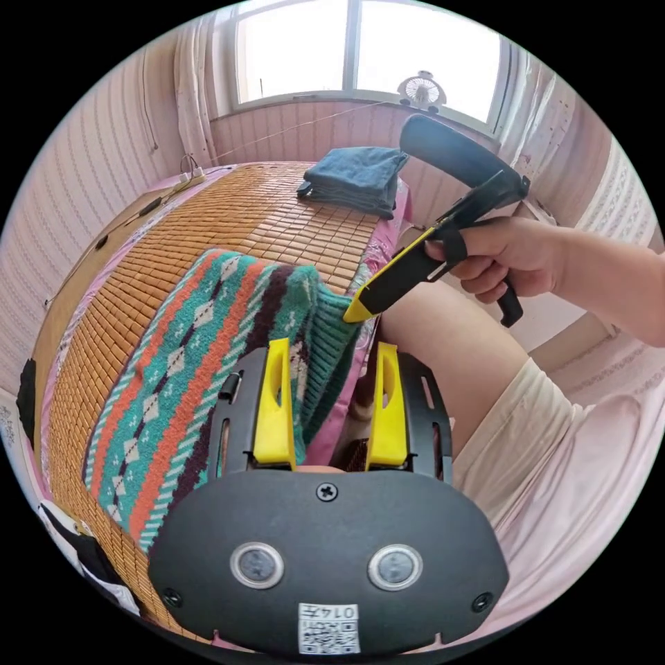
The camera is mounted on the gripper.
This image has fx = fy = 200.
Along the viewing direction, how far away is the point at x=237, y=503?
=> roughly 1.6 inches
Which object lies further away from the lens, the point at x=391, y=218 or the point at x=445, y=492?
=> the point at x=391, y=218
For this image, determine the depth of the point at x=400, y=428.
=> roughly 2.8 inches
Let me know the depth of the point at x=314, y=479.
=> roughly 1.9 inches
Tell me by how much the point at x=386, y=168 is farther from the camera than the point at x=269, y=493.
=> roughly 17.6 inches
How far would I have to move to get from the point at x=314, y=479 to the point at x=269, y=493 in a straight line?
=> roughly 0.5 inches
Taking depth into account, what's the distance between the point at x=445, y=492 and the point at x=391, y=218?
=> roughly 25.3 inches
